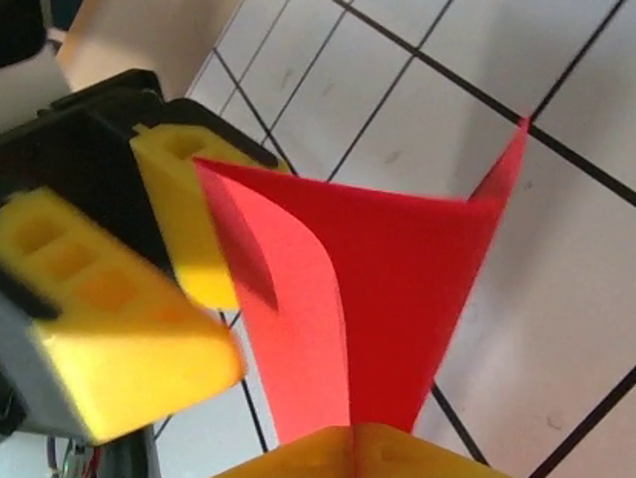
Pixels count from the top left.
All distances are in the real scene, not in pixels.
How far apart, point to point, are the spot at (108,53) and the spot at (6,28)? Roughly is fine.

53 cm

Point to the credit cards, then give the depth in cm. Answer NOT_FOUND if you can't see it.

NOT_FOUND

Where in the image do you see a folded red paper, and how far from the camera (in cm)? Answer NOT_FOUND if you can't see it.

(386,289), 11 cm

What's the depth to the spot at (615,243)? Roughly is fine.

19 cm

